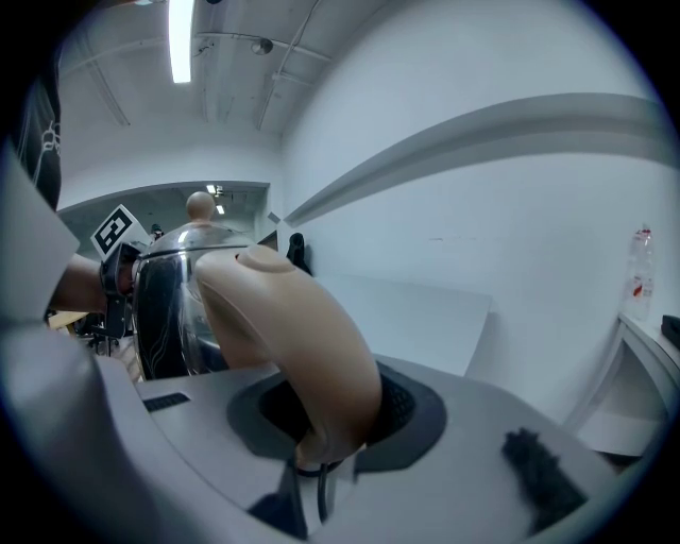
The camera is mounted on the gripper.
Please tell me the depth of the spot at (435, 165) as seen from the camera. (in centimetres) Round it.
65 centimetres
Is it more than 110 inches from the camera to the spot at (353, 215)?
Nope
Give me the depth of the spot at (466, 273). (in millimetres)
616 millimetres
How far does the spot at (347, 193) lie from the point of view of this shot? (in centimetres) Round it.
125 centimetres
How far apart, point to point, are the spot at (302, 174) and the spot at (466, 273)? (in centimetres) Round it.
178 centimetres
